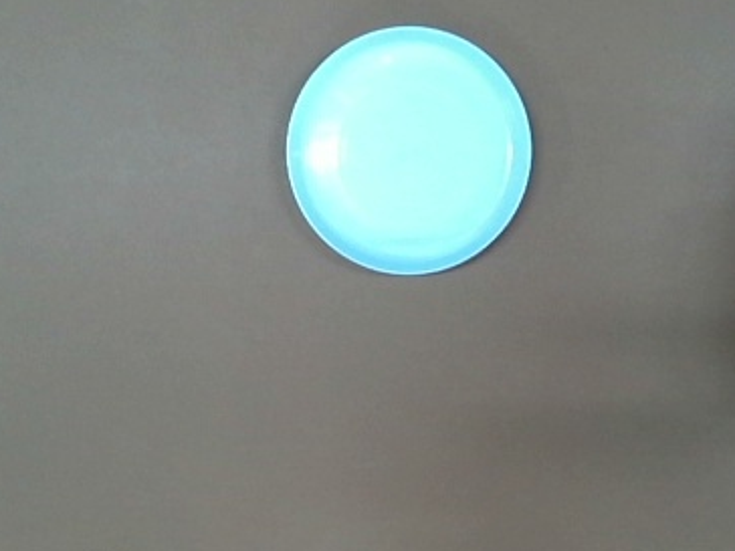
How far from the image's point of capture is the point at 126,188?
63.1 cm

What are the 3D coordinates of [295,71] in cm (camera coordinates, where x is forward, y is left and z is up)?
(61.5, 5.4, 15.7)

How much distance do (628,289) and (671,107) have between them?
14.5 centimetres

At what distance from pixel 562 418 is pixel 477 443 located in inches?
2.82

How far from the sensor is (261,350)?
63.5 centimetres

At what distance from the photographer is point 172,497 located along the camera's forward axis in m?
0.650

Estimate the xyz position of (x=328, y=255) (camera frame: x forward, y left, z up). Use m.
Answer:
(0.626, 0.030, 0.015)

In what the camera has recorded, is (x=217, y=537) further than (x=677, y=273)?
Yes

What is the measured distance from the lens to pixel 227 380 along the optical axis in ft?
2.096

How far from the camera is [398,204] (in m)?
0.613

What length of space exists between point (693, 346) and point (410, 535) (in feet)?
0.913

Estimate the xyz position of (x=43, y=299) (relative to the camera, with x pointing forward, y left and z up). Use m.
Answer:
(0.643, 0.260, -0.020)

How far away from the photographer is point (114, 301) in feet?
2.097

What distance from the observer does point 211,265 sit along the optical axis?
632mm

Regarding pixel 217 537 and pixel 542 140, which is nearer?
pixel 542 140

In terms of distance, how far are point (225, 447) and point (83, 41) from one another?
338mm

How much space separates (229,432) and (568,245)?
0.313 m

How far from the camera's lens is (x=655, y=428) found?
2.036 feet

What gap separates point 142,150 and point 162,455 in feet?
0.809

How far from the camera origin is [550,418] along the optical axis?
62.5 centimetres
